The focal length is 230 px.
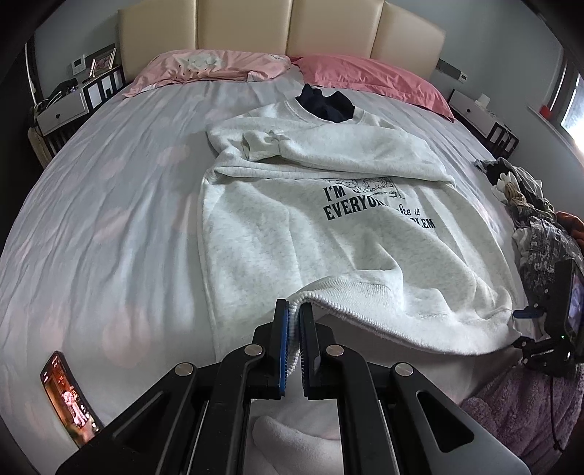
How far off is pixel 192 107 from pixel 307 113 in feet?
1.057

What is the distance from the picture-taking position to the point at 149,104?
507 mm

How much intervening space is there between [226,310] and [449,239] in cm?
32.6

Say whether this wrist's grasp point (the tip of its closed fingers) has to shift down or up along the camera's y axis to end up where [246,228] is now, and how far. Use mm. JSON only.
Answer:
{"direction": "up", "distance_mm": 55}

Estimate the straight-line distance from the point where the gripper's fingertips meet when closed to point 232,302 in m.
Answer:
0.100

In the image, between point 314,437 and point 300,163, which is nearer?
point 314,437

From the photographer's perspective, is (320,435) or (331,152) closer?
(320,435)

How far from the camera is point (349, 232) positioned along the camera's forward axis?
26.2 centimetres

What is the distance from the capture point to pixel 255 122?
376mm

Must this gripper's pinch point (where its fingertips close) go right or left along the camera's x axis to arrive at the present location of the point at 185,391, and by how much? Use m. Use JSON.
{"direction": "left", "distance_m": 0.033}

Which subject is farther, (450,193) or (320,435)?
(450,193)

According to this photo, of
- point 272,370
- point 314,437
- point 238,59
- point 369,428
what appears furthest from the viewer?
point 238,59

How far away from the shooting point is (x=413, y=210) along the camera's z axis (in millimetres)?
313

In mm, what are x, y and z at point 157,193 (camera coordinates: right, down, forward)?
(-209, -81, 299)

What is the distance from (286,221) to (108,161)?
423mm

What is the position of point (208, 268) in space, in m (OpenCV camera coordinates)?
(-0.089, 0.024, 0.232)

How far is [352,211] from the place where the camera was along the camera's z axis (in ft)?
0.883

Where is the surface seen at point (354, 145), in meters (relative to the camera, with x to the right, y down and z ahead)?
(0.107, -0.172, 0.349)

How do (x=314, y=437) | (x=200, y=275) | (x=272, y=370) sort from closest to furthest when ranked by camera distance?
(x=272, y=370), (x=314, y=437), (x=200, y=275)

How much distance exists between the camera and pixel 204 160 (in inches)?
13.78

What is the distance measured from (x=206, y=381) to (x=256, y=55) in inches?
42.59

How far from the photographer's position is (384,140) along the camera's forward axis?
0.366 meters

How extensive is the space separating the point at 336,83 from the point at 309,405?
917mm

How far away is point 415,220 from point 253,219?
0.770ft

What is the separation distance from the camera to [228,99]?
0.515 metres

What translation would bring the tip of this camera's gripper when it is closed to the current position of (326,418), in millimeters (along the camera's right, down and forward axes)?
(33, 129, 36)

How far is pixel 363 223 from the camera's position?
0.262 metres
